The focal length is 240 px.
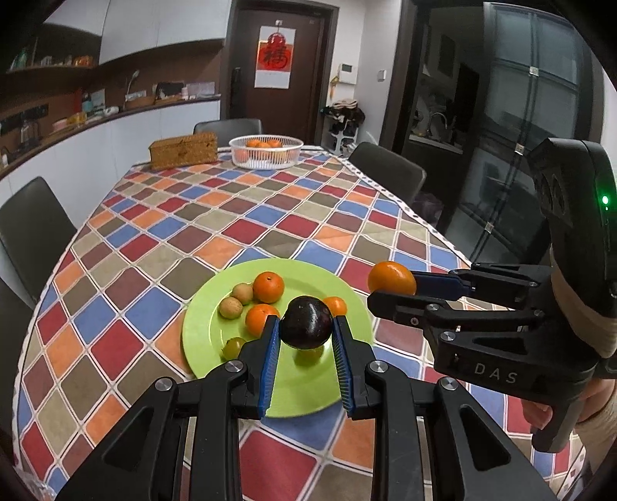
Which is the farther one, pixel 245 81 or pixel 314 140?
pixel 314 140

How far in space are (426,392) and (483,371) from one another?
25 millimetres

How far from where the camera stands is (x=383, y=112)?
5.258 feet

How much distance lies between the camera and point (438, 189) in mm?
2283

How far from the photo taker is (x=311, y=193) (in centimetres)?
60.4

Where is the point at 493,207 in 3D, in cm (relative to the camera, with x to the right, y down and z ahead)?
(108.3, -31.3, 102.6)

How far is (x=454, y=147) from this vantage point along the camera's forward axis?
226.2 centimetres

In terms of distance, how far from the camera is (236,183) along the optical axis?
61.9 cm

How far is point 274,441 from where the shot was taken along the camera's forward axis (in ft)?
0.58

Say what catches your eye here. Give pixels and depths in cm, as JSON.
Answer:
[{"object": "dark plum", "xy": [307, 322], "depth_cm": 11.4}, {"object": "chequered cloth", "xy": [231, 216], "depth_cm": 47.5}, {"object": "wicker box", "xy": [183, 149], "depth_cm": 68.9}, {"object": "green plate", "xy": [215, 328], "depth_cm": 25.8}, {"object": "white basket", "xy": [266, 150], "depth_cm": 66.3}]

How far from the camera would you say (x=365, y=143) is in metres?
0.82

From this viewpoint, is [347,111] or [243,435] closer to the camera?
[243,435]

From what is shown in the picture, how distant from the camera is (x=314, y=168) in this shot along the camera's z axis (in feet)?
2.57

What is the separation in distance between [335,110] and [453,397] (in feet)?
7.46

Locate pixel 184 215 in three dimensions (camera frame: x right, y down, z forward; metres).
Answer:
(-0.266, -0.102, 0.465)

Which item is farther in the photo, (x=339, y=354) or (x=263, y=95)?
(x=263, y=95)

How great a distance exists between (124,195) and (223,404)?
2.447 feet

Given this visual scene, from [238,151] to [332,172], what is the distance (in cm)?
32.9
